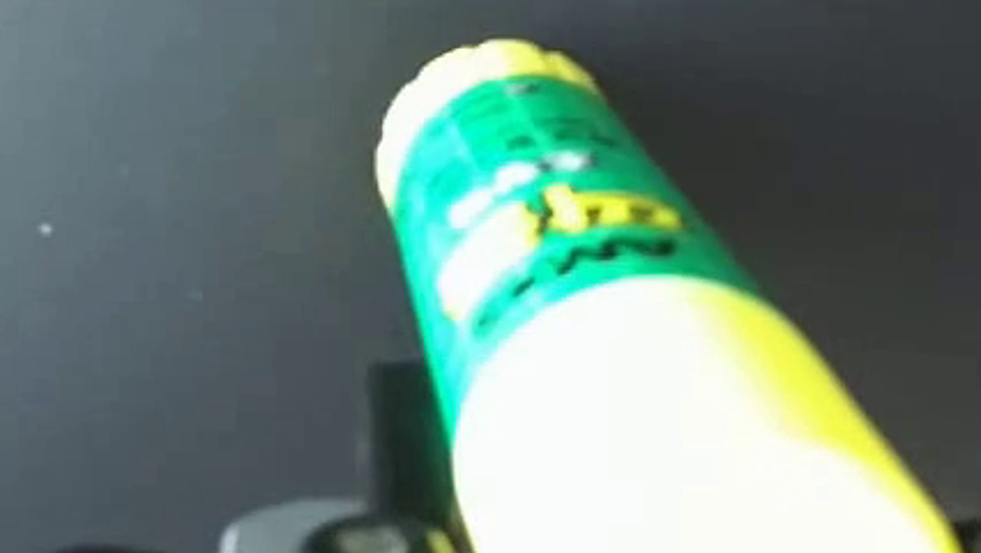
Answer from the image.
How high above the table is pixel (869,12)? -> ~0.0 inches
